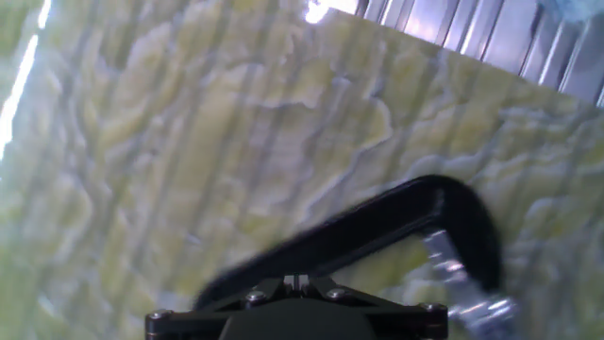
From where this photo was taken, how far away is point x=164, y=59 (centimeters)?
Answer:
40.2
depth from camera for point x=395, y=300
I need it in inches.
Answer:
16.3
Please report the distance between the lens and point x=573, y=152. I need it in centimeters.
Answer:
40.3
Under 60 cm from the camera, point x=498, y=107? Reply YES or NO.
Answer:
YES
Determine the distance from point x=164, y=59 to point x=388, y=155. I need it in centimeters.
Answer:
23.0
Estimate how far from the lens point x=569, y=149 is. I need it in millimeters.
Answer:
403
